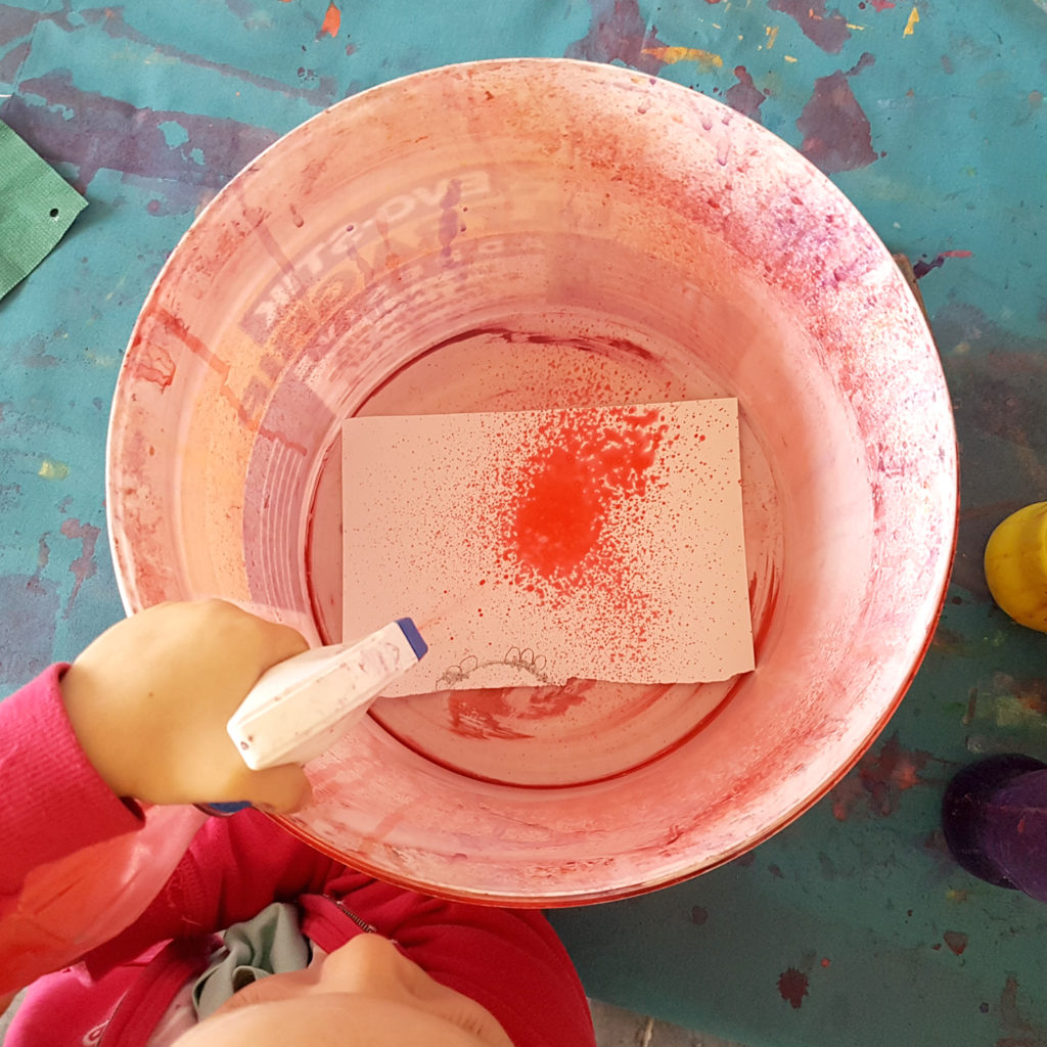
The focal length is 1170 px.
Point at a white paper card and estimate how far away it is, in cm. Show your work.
Pixel: (550, 543)
Edge pixels: (343, 531), (744, 556)
Apparent size = sqrt((744 - 343)**2 + (556 - 531)**2) = 402 px
Physical size ~ 18.2 cm
Distance = focal length * physical size / apparent size = 1170 * 18.2 / 402 = 53.0 cm
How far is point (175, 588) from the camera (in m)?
0.440
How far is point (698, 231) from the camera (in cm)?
50.1
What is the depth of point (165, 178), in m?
0.578
